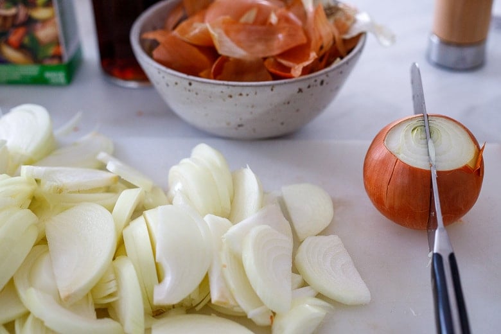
1. Okay, and how long is the sliced onion slice at pixel (80,248)? Answer in mm. Number only.
66
2. How far is it from the onion cut in half at pixel (413,175) over to the sliced onion slice at pixel (80,248)? Answer in mm. Number only.
218
3. For my lab report, what is the width of the onion cut in half? Answer in mm. Number only.
80
4. Is the sliced onion slice at pixel (80,248) small enough across to fit a 20 mm opening?
No.
5. How far does the camera sit from the sliced onion slice at pixel (80,248)? Answer in mm. Number only.
570
